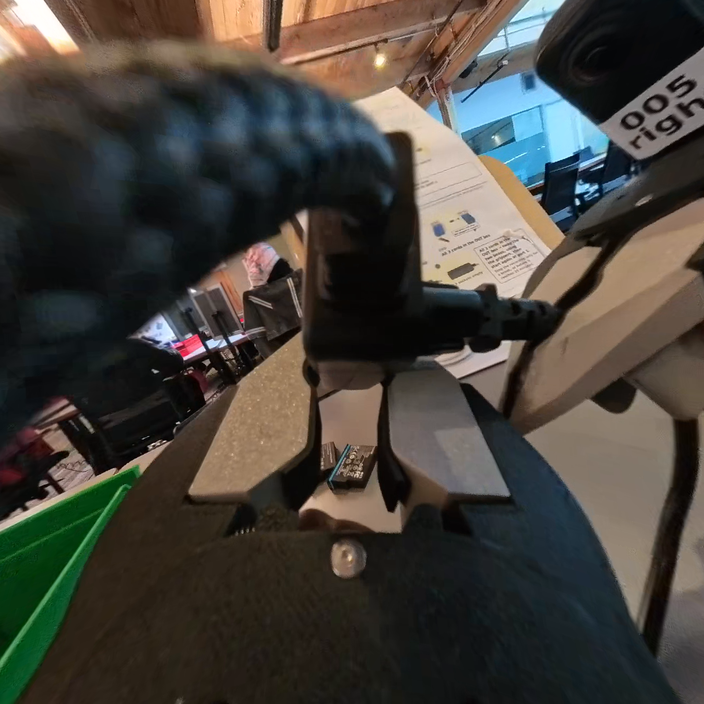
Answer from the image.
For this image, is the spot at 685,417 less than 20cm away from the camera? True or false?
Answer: true
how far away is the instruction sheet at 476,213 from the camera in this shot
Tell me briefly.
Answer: Looks like 40.1cm.
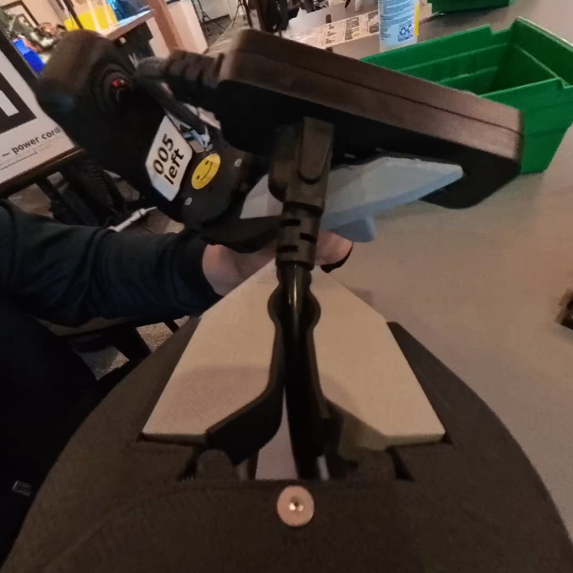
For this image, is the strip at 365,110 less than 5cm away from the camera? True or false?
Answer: false
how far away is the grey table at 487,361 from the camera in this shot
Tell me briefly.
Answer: Looks like 23.6cm.
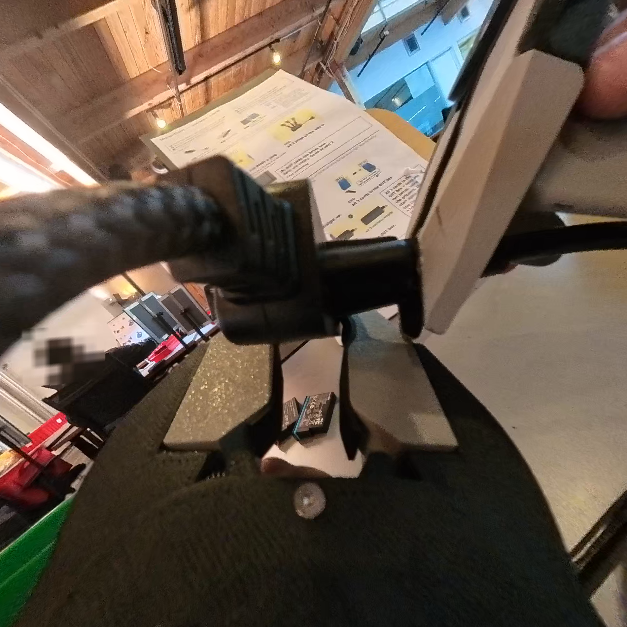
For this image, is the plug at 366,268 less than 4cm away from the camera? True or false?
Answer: false
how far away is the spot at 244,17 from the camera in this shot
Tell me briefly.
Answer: Looks like 339.9cm.
